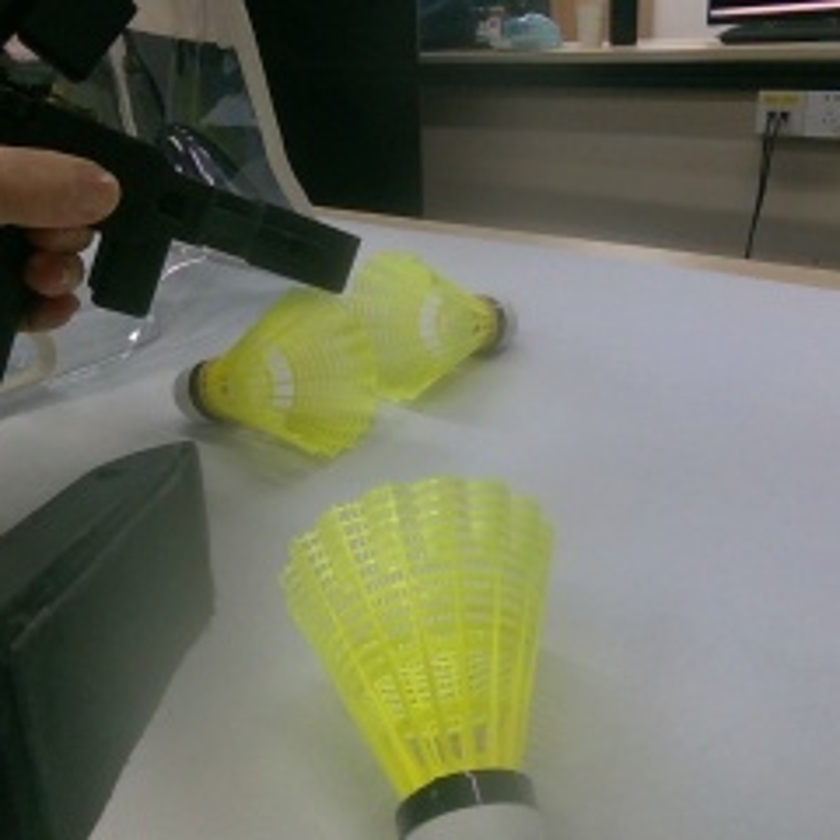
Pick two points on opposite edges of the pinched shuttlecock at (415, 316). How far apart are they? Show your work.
True span ~ 6.2 cm
Endpoints: (373, 256), (454, 370)
Span in the image = sqrt((454 - 373)**2 + (370 - 256)**2) = 140 px
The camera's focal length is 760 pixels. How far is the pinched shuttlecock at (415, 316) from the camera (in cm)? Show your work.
Depth = focal length * true span / span in the image = 760 * 6.2 / 140 = 33.7 cm
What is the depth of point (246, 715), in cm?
18.6
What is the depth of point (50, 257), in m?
0.25
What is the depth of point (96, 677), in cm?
6.5
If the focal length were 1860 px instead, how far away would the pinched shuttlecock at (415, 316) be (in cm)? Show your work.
Depth = focal length * true span / span in the image = 1860 * 6.2 / 140 = 82.4 cm
